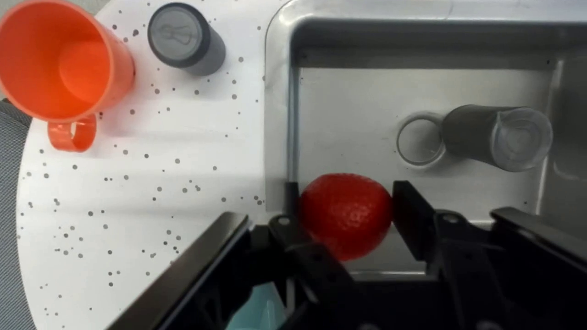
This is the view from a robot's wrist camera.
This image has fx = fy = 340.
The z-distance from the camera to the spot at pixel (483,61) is 0.260 m.
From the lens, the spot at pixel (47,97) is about 0.180 m away.
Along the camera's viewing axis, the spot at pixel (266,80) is 0.203 m out.
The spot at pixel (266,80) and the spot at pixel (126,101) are 0.087 m apart.
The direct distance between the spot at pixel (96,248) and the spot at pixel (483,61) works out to 0.310 m.
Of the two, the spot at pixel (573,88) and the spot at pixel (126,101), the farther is the spot at pixel (573,88).
